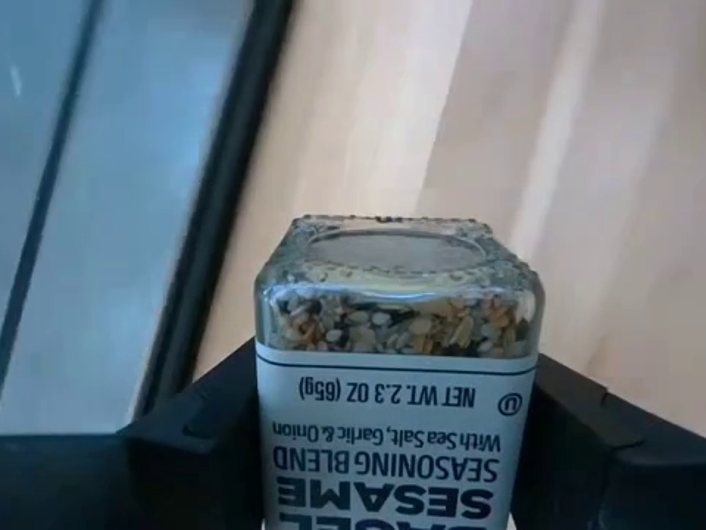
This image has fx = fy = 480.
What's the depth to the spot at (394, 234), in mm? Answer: 89 millimeters
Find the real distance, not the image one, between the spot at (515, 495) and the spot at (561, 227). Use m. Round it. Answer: 0.16 meters
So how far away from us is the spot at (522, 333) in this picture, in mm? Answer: 65 millimeters
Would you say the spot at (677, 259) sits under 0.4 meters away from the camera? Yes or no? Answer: yes
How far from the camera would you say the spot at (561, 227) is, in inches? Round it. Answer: 9 inches
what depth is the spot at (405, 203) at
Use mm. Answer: 242 millimeters
